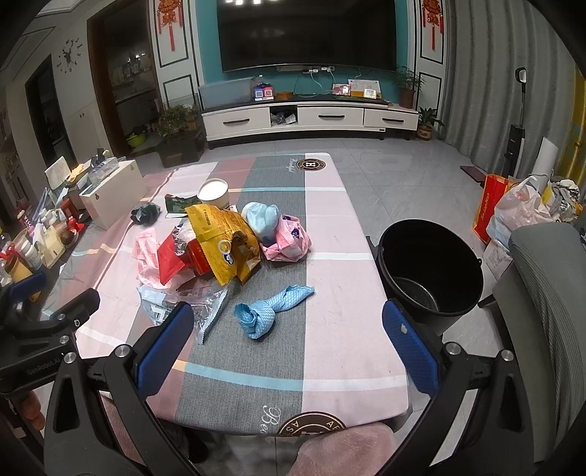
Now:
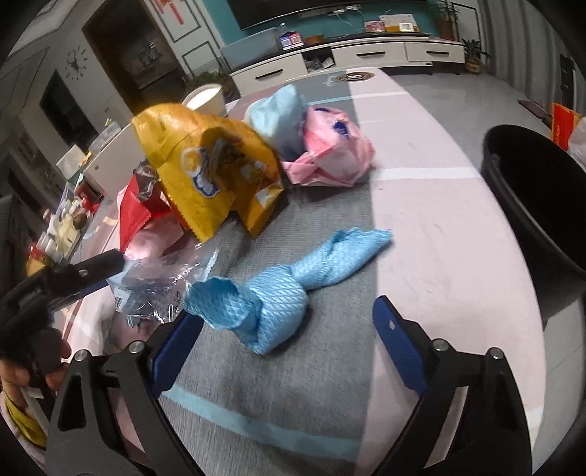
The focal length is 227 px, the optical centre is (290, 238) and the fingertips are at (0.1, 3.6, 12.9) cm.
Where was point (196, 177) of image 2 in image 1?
[226, 255]
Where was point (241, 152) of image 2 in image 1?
[245, 242]
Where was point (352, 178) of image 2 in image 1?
[297, 258]
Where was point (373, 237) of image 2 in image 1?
[305, 290]
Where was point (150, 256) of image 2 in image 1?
[170, 288]
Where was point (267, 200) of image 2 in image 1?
[252, 266]
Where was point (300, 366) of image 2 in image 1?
[271, 346]
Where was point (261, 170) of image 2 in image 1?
[252, 251]
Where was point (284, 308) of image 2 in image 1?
[267, 318]
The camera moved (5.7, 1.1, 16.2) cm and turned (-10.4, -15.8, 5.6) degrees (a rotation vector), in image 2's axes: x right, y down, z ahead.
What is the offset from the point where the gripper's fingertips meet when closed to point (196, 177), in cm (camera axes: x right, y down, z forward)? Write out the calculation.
In image 1: (226, 255)
Lens distortion: small
With the camera's turn undone = (226, 255) rotated by (10.4, 15.8, -5.6) degrees = (290, 217)
Shift in x = 290 - 196 = 94 px
Pixels from centre = 290 - 290 = 0 px
Depth = (focal length * move right - pixels from centre * move ahead) / shift = (227 * 5.7 - 0 * 16.2) / 94 = (1293.9 - 0) / 94 = 1293.9 / 94 = 13.8 cm
Right of the camera ≈ -6.2 cm
Down from the camera ≈ -4.0 cm
From the fingertips = (right, down, depth) - fingertips = (-6.2, -4.0, 13.8) - (0.1, 3.6, 12.9) = (-6.3, -7.6, 0.9) cm
Between the fingers? no
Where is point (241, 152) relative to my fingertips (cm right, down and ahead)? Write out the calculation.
In image 1: (245, 242)
Lens distortion: small
With the camera's turn undone = (245, 242) rotated by (10.4, 15.8, -5.6) degrees = (307, 202)
Shift in x = 307 - 241 = 66 px
Pixels from centre = 307 - 290 = 17 px
Depth = (focal length * move right - pixels from centre * move ahead) / shift = (227 * 5.7 - 17 * 16.2) / 66 = (1293.9 - 275.4) / 66 = 1018.5 / 66 = 15.4 cm
Right of the camera ≈ -3.5 cm
Down from the camera ≈ -6.3 cm
From the fingertips = (right, down, depth) - fingertips = (-3.5, -6.3, 15.4) - (0.1, 3.6, 12.9) = (-3.6, -9.9, 2.5) cm
Between the fingers? no
